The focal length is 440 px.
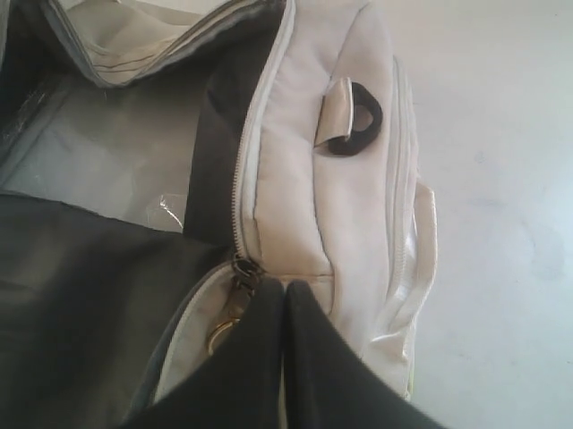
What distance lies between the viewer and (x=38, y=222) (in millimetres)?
261

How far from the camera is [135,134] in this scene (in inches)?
17.71

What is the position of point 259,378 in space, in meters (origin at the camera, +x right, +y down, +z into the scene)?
(-0.004, 0.029, 0.072)

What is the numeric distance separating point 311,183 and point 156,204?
0.24 m

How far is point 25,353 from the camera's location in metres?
0.25

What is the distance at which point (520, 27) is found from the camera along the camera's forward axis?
528mm

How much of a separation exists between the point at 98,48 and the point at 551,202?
0.44 meters

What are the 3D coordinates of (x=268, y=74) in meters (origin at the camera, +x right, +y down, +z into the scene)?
(-0.009, -0.066, 0.236)

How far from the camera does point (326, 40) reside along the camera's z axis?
265 mm

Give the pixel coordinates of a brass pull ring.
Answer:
(218,336)

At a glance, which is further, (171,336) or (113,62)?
(113,62)

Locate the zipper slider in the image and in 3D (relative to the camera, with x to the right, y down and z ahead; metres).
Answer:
(243, 268), at (-0.019, 0.032, 0.195)

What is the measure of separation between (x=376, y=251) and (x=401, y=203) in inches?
1.34

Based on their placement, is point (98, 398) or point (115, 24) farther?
point (115, 24)

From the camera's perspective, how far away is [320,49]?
0.26 m

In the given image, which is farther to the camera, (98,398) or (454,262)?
(454,262)

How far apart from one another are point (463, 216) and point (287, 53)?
0.24 meters

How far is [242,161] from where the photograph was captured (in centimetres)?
20.4

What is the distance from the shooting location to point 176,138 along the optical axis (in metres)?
0.45

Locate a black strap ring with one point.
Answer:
(353, 121)
